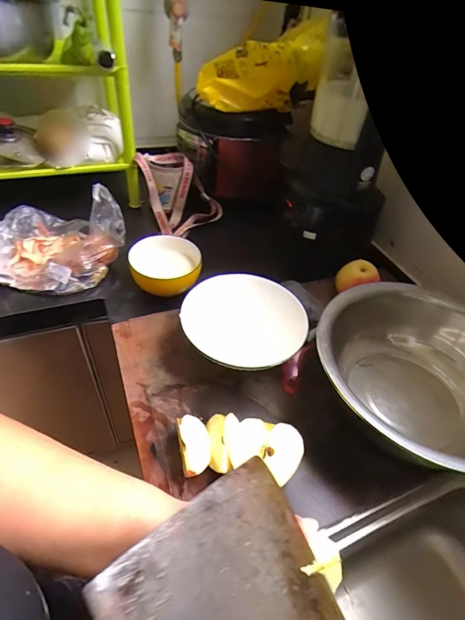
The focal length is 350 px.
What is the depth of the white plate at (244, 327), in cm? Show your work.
Endpoints: (180, 321), (309, 321)
Real span ≈ 19.4 cm
Apparent span = 309 - 180 = 129 px
Distance = focal length × real span / apparent span = 350 × 19.4 / 129 = 52.6 cm
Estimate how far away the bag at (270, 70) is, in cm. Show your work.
Endpoints: (196, 94), (324, 49)
Real span ≈ 29.1 cm
Apparent span = √((324 - 196)² + (94 - 49)²) = 136 px
Distance = focal length × real span / apparent span = 350 × 29.1 / 136 = 74.9 cm
